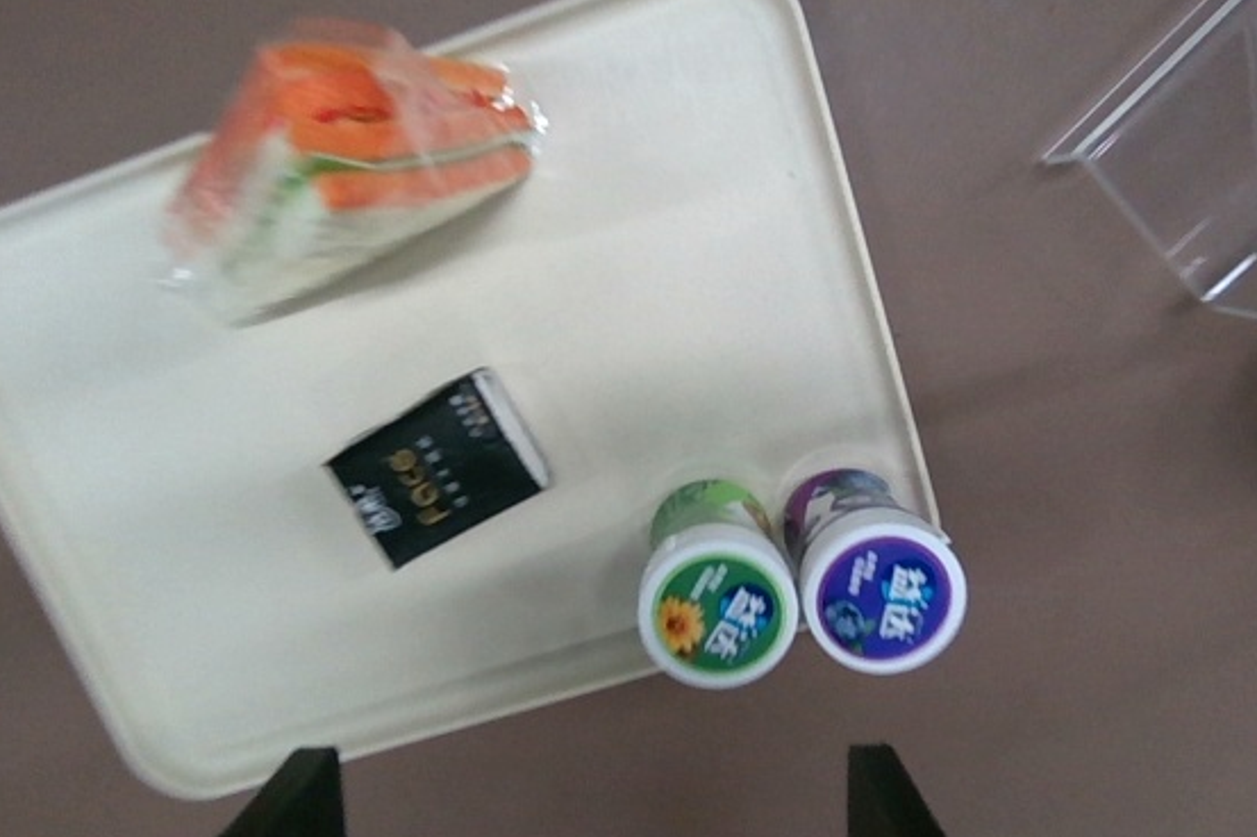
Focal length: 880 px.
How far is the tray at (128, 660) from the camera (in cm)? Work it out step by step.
Actual size ~ 40.2 cm
Opposite edges: (16, 556), (863, 239)
Apparent size = sqrt((863 - 16)**2 + (556 - 239)**2) = 904 px
Distance from the camera = focal length * actual size / apparent size = 880 * 40.2 / 904 = 39.1 cm
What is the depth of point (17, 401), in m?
0.381
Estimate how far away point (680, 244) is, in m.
0.356
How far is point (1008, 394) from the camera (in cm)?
36.7
